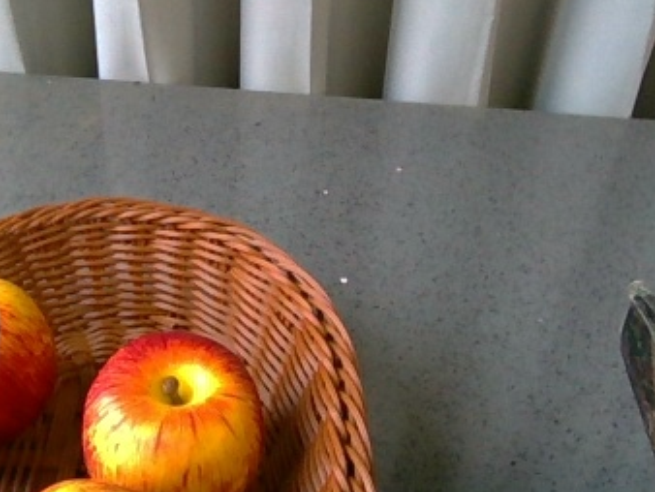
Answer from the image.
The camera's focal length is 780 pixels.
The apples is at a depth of 27.8 cm.
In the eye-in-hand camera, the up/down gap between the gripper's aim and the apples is 15.6 cm down.
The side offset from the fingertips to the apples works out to 3.0 cm to the left.
